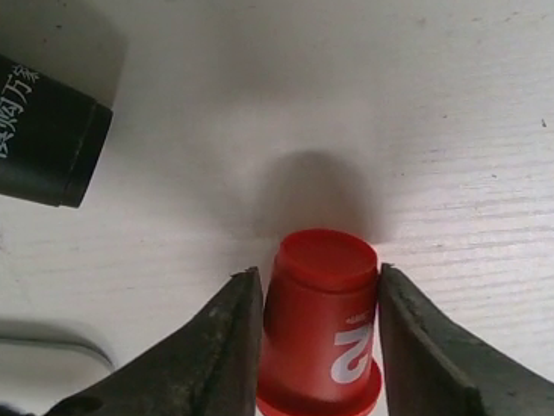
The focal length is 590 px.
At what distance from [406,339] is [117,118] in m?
0.078

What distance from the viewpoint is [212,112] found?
130 mm

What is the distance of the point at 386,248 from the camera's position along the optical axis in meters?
0.148

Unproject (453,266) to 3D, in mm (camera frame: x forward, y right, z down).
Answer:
(150, 44, 15)

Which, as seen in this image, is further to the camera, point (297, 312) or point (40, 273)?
point (40, 273)

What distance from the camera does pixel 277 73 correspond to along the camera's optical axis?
4.84 inches

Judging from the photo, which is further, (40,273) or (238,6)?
(40,273)

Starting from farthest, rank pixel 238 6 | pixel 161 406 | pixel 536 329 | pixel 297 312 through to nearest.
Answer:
pixel 536 329 > pixel 297 312 > pixel 238 6 > pixel 161 406

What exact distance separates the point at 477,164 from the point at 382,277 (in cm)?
3.3

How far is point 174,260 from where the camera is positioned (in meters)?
0.158

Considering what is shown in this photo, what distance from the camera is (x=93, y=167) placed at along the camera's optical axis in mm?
123

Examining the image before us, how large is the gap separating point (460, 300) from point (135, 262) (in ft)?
0.285

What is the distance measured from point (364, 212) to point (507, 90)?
4.3 centimetres

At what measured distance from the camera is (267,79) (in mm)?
124

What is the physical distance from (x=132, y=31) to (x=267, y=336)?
7.7 centimetres

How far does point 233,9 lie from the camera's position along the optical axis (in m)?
0.116

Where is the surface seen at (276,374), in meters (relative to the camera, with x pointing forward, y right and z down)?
(0.145, 0.000, 0.040)

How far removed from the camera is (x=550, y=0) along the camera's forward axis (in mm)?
109

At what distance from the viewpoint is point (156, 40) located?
0.398ft

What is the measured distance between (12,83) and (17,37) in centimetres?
1.6

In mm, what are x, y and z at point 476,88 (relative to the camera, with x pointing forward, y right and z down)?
(121, 41, -25)

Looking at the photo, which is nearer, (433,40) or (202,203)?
(433,40)

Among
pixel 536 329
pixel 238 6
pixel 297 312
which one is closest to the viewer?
pixel 238 6
